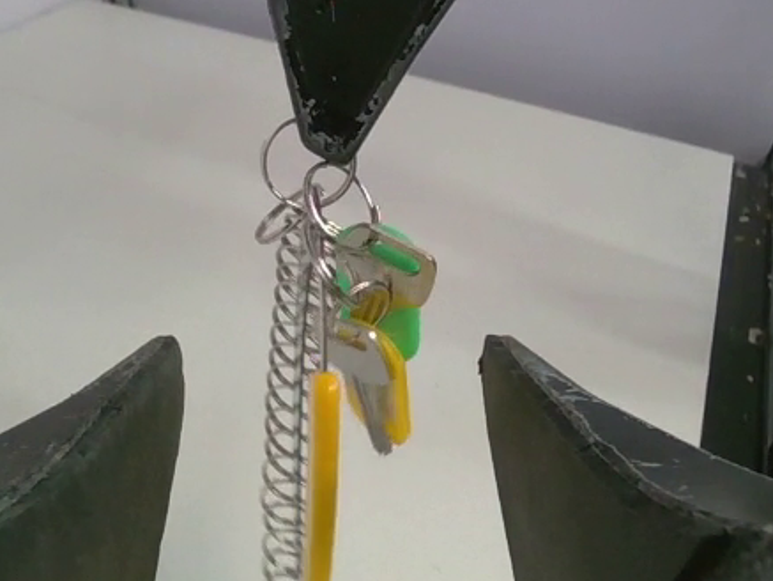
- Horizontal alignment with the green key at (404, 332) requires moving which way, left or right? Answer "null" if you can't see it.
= right
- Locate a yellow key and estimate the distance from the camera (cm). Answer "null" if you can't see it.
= (391, 378), 17.1 cm
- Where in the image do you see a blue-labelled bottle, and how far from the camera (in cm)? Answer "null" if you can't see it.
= null
